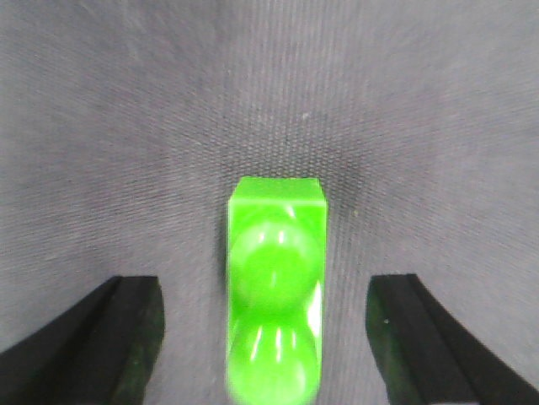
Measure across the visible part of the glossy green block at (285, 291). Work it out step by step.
Actual size ≈ 2.9 cm
Opposite edges: (228, 290), (322, 292)
Size in pixels = √((322 - 228)² + (292 - 290)²) = 94 px
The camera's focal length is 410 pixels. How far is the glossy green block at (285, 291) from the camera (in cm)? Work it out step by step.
Depth = focal length · actual size / size in pixels = 410 · 2.9 / 94 = 12.6 cm
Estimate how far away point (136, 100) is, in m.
0.157
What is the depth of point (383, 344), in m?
0.094
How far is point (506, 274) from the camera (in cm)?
16.2
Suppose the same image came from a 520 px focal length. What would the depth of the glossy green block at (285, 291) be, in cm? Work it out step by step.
Depth = focal length · actual size / size in pixels = 520 · 2.9 / 94 = 16.0 cm
